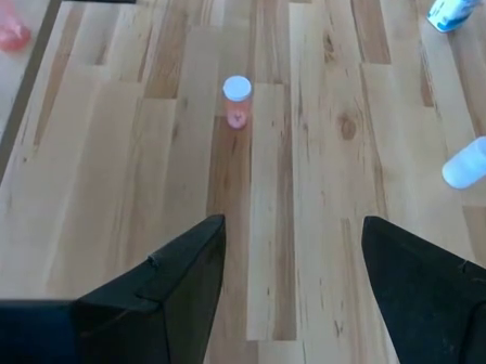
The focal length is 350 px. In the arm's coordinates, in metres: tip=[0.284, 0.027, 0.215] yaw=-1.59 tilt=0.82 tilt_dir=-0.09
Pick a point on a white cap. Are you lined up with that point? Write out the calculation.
White cap: at (235, 95)
Spot straight below the gripper: (263, 309)
Gap right in the picture ≈ -0.032 m
Gap up in the picture ≈ 0.186 m
Picture right, in the arm's axes = (cos(yaw), sin(yaw)) = (cos(-1.59), sin(-1.59)) = (-0.019, -1.000)
Picture up, in the arm's axes = (-sin(yaw), cos(yaw)) = (1.000, -0.019)
Move = gap right × picture right + gap up × picture up = -0.032 × (-0.019, -1.000) + 0.186 × (1.000, -0.019) = (0.187, 0.028) m
New position = tip + move = (0.284, 0.027) + (0.187, 0.028) = (0.471, 0.055) m
Length of the move = √(0.187² + 0.028²) = 0.189 m
Lined up (within 0.02 m)? 0.189 ≥ 0.02, so no
